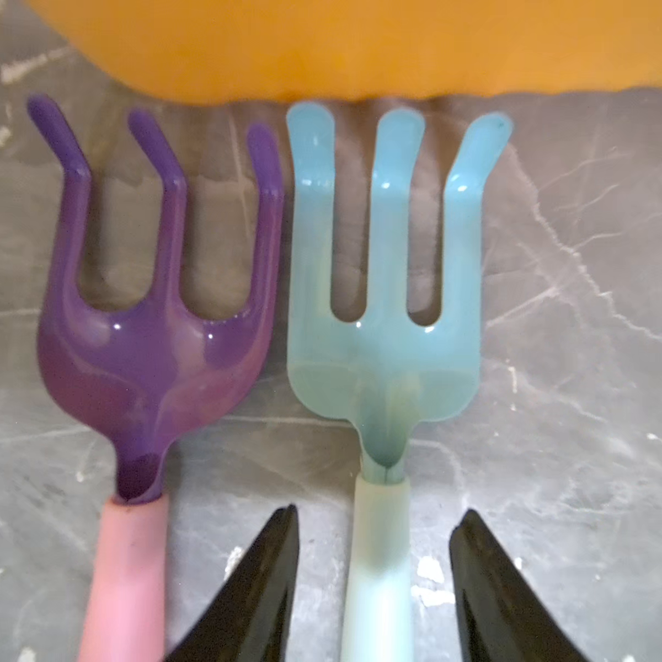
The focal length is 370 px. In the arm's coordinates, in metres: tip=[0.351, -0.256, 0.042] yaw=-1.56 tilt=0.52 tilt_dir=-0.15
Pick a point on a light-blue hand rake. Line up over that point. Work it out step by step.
Light-blue hand rake: pixel (389, 373)
Spot straight below the gripper: (363, 499)
Gap right in the image: about 0.009 m
Gap up in the image: about 0.036 m
Image right, in the arm's axes = (cos(yaw), sin(yaw)) = (cos(-1.56), sin(-1.56)) = (0.011, -1.000)
Image up, in the arm's axes = (-sin(yaw), cos(yaw)) = (1.000, 0.011)
Move = gap right * image right + gap up * image up = 0.009 * (0.011, -1.000) + 0.036 * (1.000, 0.011) = (0.036, -0.009) m
Goal = tip + move = (0.351, -0.256) + (0.036, -0.009) = (0.387, -0.265) m
Distance to move = sqrt(0.036^2 + (-0.009)^2) = 0.037 m
Already lined up (within 0.02 m)? 0.037 >= 0.02, so no
